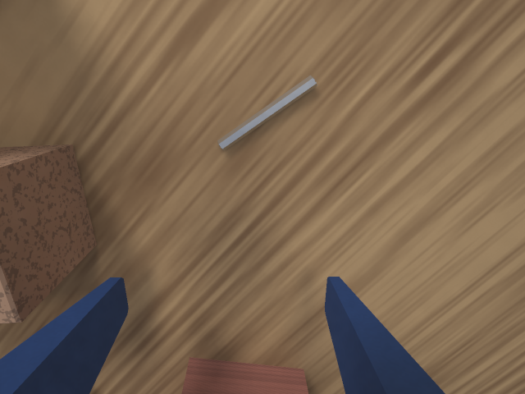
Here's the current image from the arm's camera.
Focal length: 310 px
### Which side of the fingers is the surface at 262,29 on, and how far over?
right: 1.2 cm

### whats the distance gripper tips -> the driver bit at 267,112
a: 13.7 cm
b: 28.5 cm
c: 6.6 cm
c

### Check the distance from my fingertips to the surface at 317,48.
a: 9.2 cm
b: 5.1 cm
a

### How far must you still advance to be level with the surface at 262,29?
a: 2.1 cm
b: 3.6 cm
b

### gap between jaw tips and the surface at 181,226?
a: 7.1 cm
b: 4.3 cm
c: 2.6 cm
b

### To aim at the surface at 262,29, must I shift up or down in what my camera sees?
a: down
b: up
b

